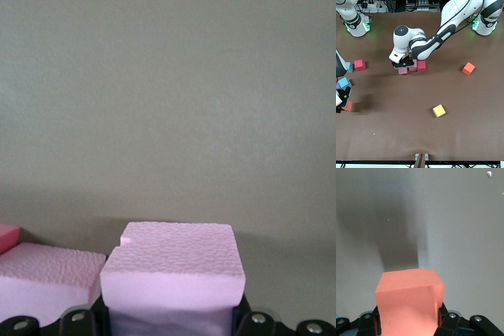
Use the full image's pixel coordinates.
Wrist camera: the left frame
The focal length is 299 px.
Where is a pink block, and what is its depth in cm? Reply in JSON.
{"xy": [173, 265], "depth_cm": 12.4}
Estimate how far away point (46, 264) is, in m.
0.180
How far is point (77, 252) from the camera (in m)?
0.210
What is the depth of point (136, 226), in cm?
16.7
